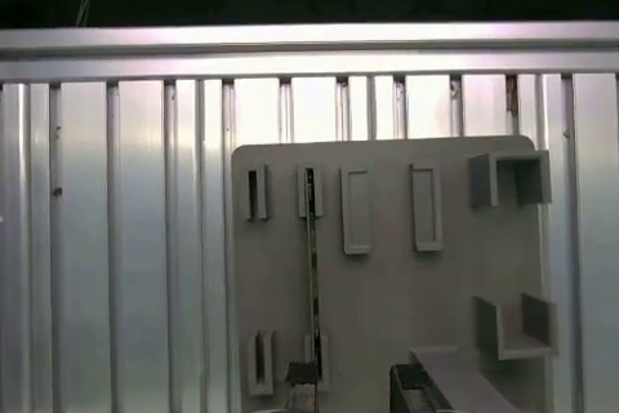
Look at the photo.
The camera sees the grey holder block at (515,331) at a depth of 340 millimetres.
The width of the grey holder block at (515,331) is 49 millimetres.
